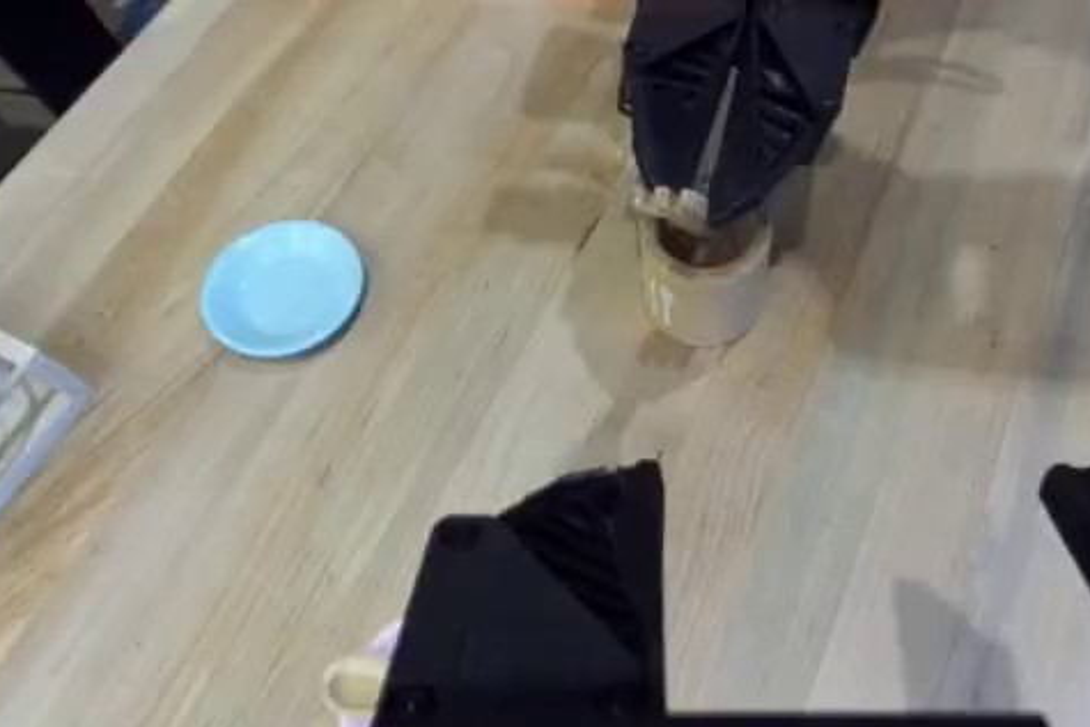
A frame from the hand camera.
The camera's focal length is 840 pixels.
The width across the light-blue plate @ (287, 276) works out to 8.0 cm.
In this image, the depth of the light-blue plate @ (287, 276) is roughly 42.5 cm.
